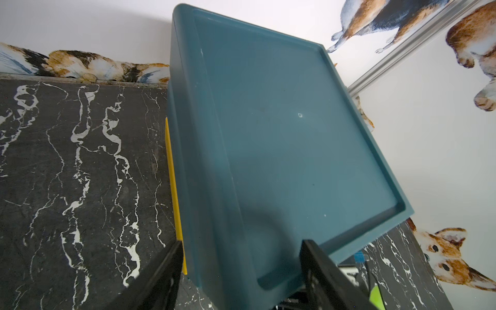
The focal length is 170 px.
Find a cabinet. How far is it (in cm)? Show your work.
Location: (281, 134)
Opposite edges: (290, 36), (290, 295)
Size in the image = 295 - 36 = 259 px
Actual size ~ 21.9 cm
Distance from the camera = focal length * actual size / size in the image = 170 * 21.9 / 259 = 14.4 cm
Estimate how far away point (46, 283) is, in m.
0.200
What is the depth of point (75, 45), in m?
0.276
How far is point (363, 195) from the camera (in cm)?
14.6
